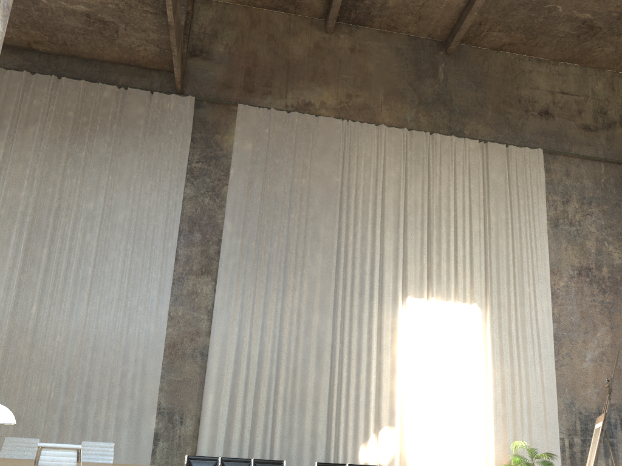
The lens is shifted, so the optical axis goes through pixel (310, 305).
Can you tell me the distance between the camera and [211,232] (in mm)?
11694

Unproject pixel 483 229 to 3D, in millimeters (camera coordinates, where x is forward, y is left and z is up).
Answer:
(12673, -4088, 1807)

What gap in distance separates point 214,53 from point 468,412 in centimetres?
1018

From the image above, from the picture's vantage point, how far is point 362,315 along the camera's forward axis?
457 inches

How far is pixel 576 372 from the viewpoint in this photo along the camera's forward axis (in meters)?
12.4

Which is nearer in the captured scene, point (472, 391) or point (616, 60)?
point (472, 391)

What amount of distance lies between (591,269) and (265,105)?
8.86 meters

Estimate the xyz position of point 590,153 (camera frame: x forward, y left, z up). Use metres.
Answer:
(13.92, -7.29, 3.95)

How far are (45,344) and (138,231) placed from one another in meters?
2.92

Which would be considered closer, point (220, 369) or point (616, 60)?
point (220, 369)

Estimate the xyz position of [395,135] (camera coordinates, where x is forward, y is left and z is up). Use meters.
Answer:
(12.88, -2.04, 4.11)

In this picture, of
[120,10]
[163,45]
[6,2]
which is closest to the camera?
[6,2]

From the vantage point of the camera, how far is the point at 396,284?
1193cm

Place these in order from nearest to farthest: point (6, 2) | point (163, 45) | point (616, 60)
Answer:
point (6, 2), point (163, 45), point (616, 60)

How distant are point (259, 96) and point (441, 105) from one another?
15.1 ft

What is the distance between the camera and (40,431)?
10.0 metres

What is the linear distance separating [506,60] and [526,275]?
19.8 feet

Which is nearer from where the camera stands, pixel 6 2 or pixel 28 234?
pixel 6 2

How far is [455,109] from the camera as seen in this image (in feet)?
44.4

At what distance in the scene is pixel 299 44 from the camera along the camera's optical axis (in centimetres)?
1323

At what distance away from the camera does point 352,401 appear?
439 inches

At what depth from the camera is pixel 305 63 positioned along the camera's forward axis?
13128mm

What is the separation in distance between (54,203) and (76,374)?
363 centimetres
